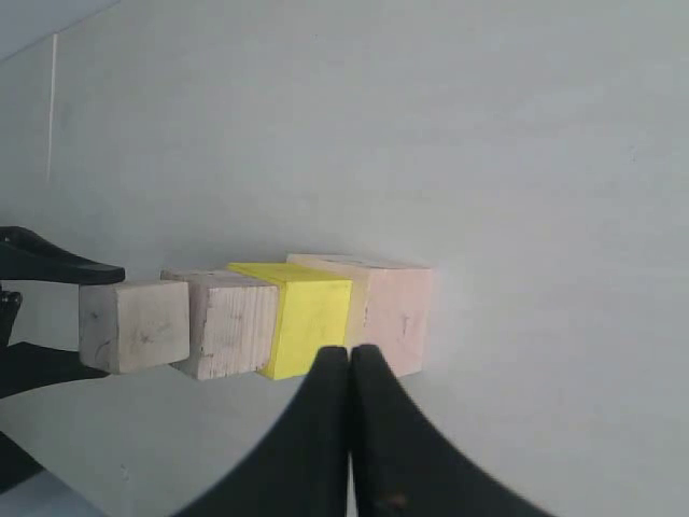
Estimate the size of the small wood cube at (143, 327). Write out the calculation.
True size ≈ 5.7 cm
Edge pixels: (80, 329), (189, 326)
Size in the image = √((189 - 80)² + (329 - 326)²) = 109 px
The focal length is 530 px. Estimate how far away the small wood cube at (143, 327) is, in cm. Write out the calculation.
Distance = focal length · true size / size in the image = 530 · 5.7 / 109 = 27.7 cm
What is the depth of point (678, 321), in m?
0.313
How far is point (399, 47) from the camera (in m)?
0.450
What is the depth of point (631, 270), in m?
0.330
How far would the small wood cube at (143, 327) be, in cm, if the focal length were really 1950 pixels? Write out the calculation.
Distance = focal length · true size / size in the image = 1950 · 5.7 / 109 = 102.0 cm
